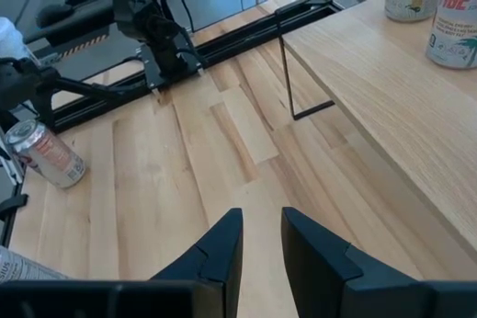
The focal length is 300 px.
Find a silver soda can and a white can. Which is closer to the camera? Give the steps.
Silver soda can: at (39, 148), depth ≈ 47.3 cm
White can: at (472, 22), depth ≈ 23.6 cm
Compare the depths: 23.6 < 47.3
Answer: white can
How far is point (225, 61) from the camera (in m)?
0.66
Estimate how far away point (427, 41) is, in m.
0.28
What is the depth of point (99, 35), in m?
0.97
